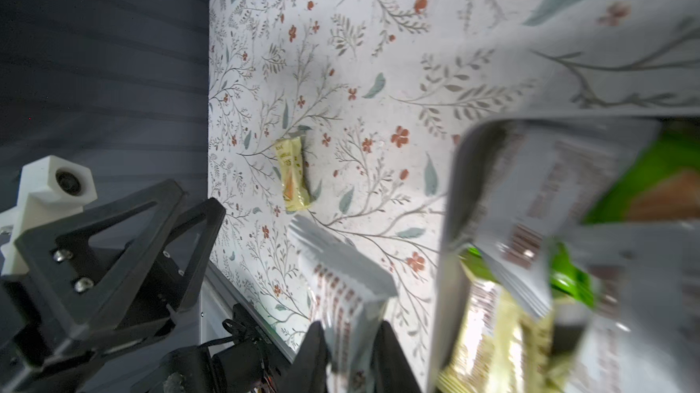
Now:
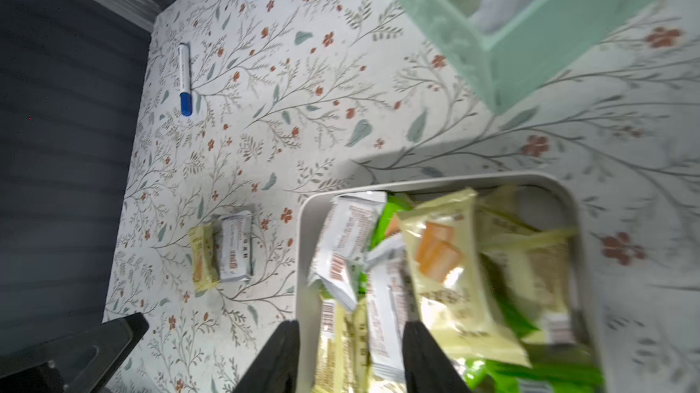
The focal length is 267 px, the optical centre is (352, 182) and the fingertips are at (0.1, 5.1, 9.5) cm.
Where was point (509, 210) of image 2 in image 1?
out of view
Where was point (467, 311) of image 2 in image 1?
out of view
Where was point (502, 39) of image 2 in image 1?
out of view
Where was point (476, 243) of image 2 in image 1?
out of view
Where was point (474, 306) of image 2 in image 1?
out of view
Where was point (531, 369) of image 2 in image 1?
out of view
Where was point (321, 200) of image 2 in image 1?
[491, 126]
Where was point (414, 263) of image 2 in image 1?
out of view
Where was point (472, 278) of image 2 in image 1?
out of view
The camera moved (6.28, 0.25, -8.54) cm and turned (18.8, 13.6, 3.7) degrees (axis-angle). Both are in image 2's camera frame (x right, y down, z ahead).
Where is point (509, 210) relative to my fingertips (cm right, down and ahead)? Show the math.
Same point in image 1: out of view, so can't triangulate
Depth ≈ 18.2 cm
Right of the camera = (x − centre x) × depth ÷ focal length = (509 − 352) × 18.2 ÷ 267 = 10.7 cm
Down from the camera = (y − centre y) × depth ÷ focal length = (210 − 182) × 18.2 ÷ 267 = 1.9 cm
From the fingertips = (right, down, depth) − fingertips = (10.7, 1.9, 18.2) − (0.1, 5.1, 9.5) = (10.6, -3.2, 8.7) cm
Would the fingertips close on that exact spot? no
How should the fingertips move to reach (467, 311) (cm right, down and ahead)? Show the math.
Same point in image 1: out of view, so can't triangulate
Depth ≈ 14.3 cm
Right of the camera ≈ 6.2 cm
Down from the camera ≈ 6.4 cm
From the fingertips = (right, down, depth) − fingertips = (6.2, 6.4, 14.3) − (0.1, 5.1, 9.5) = (6.1, 1.3, 4.8) cm
Would the fingertips close on that exact spot? no
